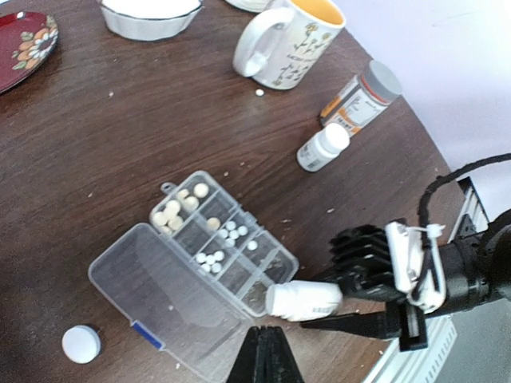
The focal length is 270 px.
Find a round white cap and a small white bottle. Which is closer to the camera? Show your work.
Round white cap: at (81, 339), depth ≈ 15.0 cm
Small white bottle: at (327, 144), depth ≈ 26.3 cm
Compare the depths: 15.0 < 26.3
Closer to the camera: round white cap
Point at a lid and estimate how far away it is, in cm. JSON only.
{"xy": [169, 305], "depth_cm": 20.0}
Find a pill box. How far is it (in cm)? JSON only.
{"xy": [194, 313], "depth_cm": 20.5}
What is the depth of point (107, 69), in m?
0.244
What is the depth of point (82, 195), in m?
0.197
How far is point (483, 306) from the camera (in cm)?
39.2
